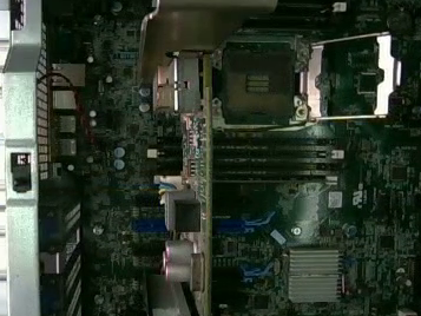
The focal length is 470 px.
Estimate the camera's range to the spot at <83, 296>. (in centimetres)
37.2 cm.
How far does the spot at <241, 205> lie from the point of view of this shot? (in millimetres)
391 mm.
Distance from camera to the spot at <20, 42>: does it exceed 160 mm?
Yes.
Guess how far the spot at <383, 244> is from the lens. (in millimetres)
411 mm.
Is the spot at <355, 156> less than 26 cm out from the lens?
No.
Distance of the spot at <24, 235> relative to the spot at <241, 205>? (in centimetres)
20.7 cm.
